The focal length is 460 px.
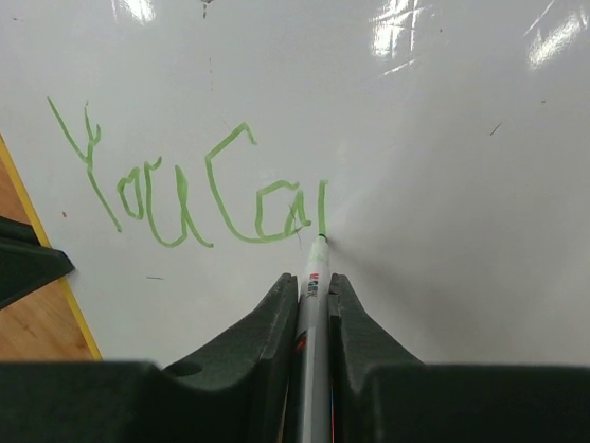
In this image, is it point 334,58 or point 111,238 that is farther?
point 111,238

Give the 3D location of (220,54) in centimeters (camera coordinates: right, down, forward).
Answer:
(-2.8, -6.3, 17.6)

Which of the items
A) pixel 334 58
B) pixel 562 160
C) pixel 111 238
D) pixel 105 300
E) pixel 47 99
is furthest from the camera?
pixel 105 300

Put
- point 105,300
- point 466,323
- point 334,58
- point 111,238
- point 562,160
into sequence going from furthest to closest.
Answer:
point 105,300 > point 111,238 > point 466,323 > point 334,58 > point 562,160

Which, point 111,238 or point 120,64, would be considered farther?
point 111,238

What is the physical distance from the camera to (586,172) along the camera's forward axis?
14.0 centimetres

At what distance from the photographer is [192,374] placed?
7.0 cm

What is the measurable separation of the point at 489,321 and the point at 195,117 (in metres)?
0.147

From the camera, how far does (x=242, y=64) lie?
0.175 metres

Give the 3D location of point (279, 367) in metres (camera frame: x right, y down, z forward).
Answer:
(-0.003, 0.030, 0.093)

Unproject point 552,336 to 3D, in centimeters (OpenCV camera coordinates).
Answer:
(10.0, 4.5, 16.9)

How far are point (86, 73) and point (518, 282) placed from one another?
0.644ft

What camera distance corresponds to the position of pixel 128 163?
0.214m

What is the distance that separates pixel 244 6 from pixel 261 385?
137 mm

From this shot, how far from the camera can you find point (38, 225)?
254 millimetres

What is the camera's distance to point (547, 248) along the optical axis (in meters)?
0.155

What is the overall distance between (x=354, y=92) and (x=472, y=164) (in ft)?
0.163

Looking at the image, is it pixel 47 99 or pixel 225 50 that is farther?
pixel 47 99

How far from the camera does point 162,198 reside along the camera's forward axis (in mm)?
217

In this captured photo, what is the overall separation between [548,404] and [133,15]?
0.193m

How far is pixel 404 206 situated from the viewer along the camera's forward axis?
0.175 metres

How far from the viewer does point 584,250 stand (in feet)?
0.493
